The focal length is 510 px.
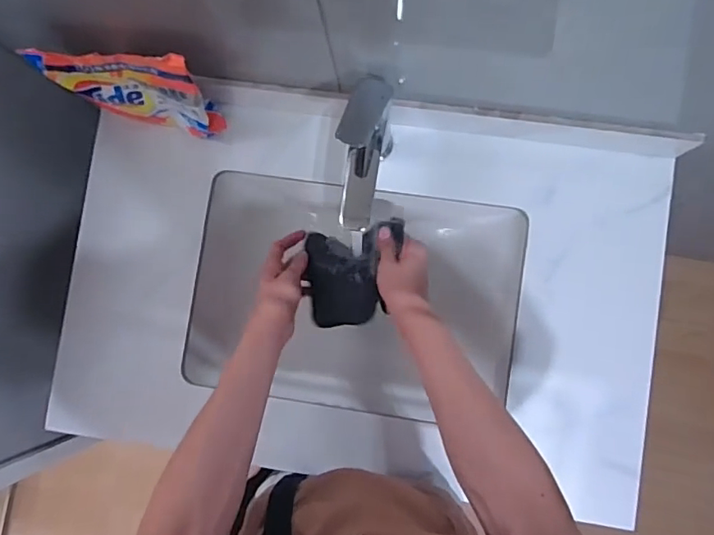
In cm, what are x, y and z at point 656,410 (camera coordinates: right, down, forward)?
(126.4, 60.5, 214.9)

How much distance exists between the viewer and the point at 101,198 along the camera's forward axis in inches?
27.95

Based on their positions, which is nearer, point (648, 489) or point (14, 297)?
point (14, 297)

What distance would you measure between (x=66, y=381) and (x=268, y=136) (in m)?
0.437

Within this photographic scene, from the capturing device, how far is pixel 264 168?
0.706m

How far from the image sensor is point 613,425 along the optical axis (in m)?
0.662

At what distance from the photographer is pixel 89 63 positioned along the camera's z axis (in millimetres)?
561

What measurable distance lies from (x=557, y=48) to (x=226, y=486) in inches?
27.27

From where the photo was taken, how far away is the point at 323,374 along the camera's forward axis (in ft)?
2.450

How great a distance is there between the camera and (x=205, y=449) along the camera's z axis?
473 millimetres

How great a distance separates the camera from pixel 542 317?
67.4 centimetres

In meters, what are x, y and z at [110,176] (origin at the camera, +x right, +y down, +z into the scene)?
(-0.344, -0.128, 0.710)

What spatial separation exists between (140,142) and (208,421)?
16.56 inches

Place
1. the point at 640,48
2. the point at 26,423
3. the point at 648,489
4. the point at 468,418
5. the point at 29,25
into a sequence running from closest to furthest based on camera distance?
the point at 468,418 → the point at 29,25 → the point at 640,48 → the point at 26,423 → the point at 648,489

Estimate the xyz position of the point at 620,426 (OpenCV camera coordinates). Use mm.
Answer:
(343, 206, 661)

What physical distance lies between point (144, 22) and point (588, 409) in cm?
72.0

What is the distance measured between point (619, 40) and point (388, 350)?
524 mm

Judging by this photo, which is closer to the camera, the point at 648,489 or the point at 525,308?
the point at 525,308

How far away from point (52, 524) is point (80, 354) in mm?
1209

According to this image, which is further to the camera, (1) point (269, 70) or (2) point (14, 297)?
(2) point (14, 297)

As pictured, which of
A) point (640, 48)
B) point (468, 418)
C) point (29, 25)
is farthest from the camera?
point (640, 48)

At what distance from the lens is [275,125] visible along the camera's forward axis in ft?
2.317

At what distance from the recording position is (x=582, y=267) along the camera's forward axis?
68.2cm
